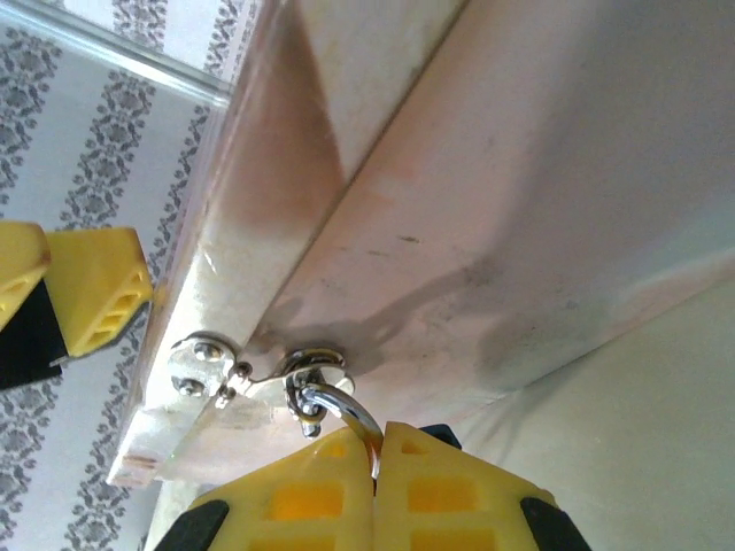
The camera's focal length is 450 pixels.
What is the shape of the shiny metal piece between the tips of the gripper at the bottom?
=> A curved, hook-like bar
depth of the surface at x=312, y=349
[cm] A rough figure will do. Just the number.
=> 9
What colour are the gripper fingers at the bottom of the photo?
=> Yellow with black parts
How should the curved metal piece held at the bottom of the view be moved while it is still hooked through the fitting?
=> Move it gently and avoid yanking, so the fitting and its screws aren't strained.
